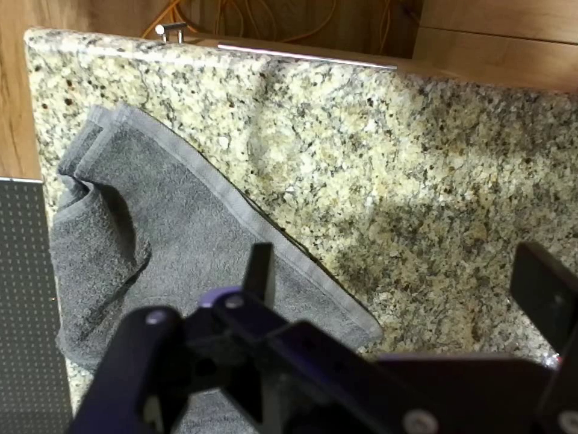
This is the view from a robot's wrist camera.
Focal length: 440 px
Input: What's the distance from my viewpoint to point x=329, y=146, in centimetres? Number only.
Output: 45.2
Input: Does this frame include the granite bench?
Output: yes
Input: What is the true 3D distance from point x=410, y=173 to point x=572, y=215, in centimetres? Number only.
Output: 21.0
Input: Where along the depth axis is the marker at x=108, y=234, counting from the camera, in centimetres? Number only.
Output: not in frame
